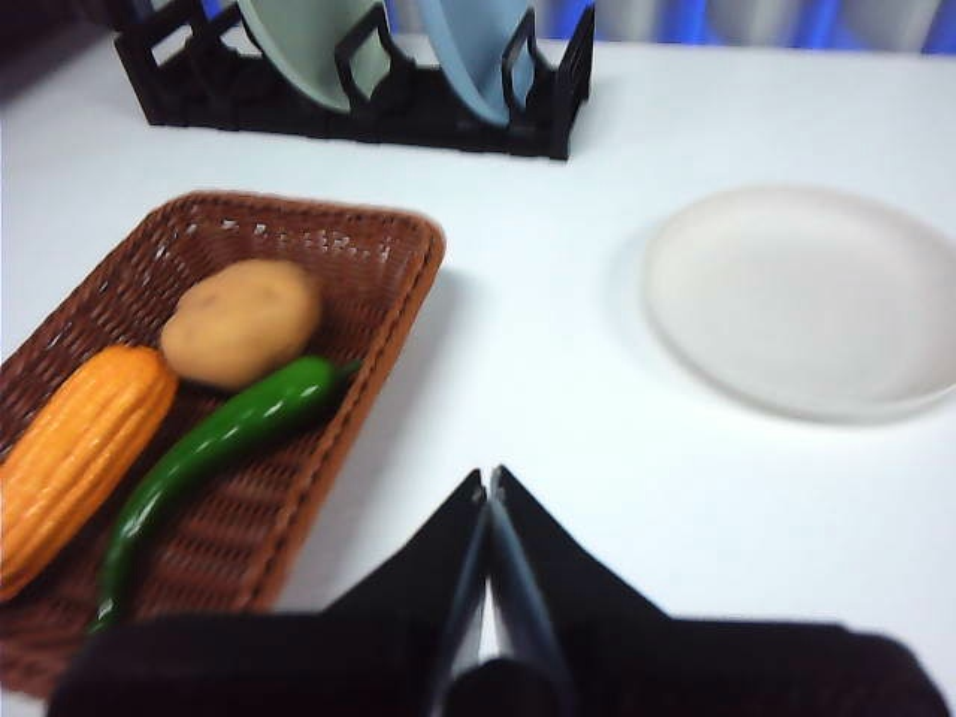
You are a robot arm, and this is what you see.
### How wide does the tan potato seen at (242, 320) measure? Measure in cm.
6.3 cm.

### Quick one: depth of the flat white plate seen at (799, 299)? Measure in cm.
43.1 cm.

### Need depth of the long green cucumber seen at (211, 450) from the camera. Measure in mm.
328 mm.

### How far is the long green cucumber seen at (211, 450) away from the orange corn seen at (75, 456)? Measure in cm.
5.7 cm.

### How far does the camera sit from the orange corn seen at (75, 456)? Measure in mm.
307 mm.

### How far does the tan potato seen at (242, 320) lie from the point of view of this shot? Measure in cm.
34.6 cm.

